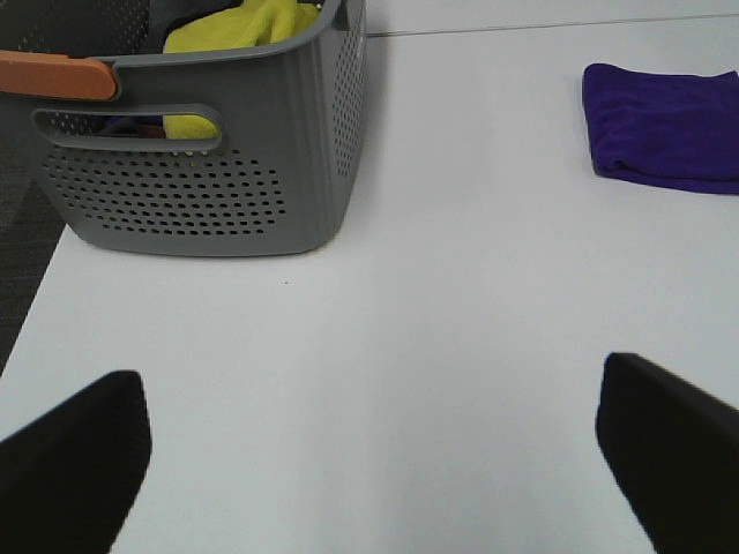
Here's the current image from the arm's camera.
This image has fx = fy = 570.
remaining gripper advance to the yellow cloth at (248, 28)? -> 0.413 m
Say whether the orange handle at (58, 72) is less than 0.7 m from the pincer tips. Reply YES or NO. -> YES
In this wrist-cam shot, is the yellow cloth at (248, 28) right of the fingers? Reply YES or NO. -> NO
